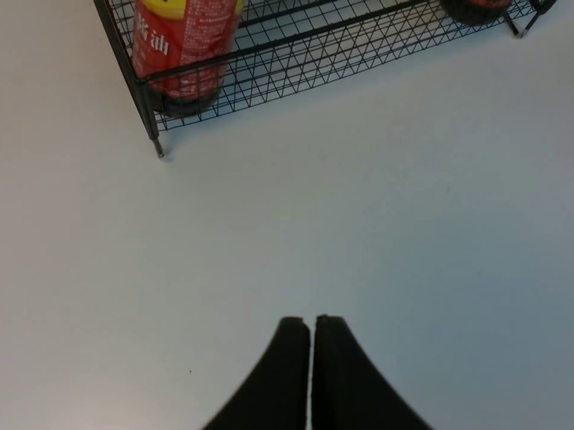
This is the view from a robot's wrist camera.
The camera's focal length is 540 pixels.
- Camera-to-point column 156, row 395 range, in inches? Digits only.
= 14.6
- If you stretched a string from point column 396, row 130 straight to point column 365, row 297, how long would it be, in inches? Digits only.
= 6.0
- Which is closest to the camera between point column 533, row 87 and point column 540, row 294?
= point column 540, row 294
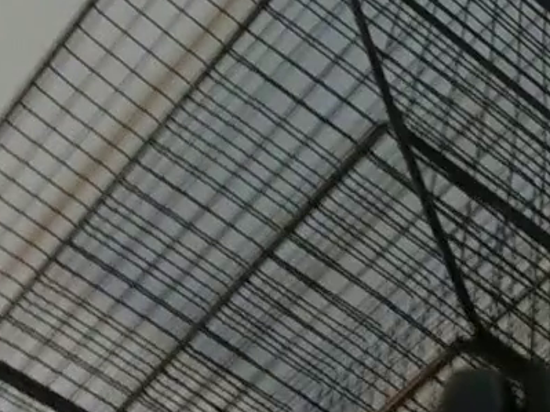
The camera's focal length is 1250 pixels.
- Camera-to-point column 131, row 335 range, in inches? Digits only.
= 29.3
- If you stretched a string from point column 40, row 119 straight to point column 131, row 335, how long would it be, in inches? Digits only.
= 5.8
